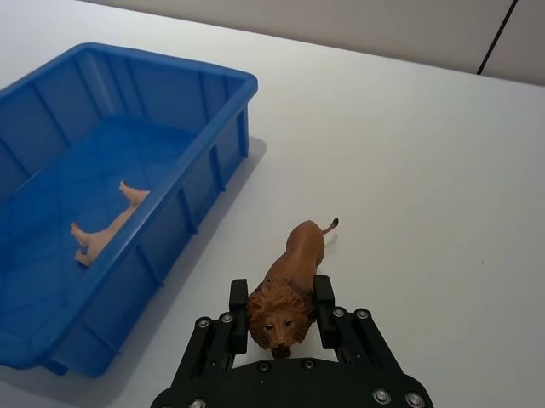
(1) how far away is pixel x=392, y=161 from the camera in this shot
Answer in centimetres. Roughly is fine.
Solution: approximately 31cm
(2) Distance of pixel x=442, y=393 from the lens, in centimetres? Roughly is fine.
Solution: approximately 19cm
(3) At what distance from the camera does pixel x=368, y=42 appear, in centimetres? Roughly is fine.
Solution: approximately 45cm
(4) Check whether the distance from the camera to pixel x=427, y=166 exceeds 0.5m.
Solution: no
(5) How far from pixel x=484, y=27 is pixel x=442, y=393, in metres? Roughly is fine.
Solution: approximately 0.41m
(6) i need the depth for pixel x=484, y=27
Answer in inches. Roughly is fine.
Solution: approximately 15in
